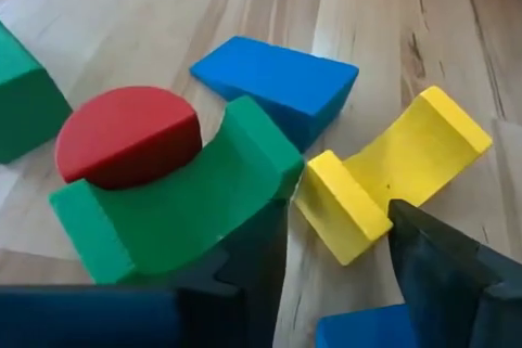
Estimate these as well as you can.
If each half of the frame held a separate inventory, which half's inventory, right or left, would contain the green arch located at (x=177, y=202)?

left

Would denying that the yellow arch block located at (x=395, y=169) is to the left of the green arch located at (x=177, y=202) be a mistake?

no

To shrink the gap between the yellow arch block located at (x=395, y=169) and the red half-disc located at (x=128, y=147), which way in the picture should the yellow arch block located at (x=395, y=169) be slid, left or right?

left

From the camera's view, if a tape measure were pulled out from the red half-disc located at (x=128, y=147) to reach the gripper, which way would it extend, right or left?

right

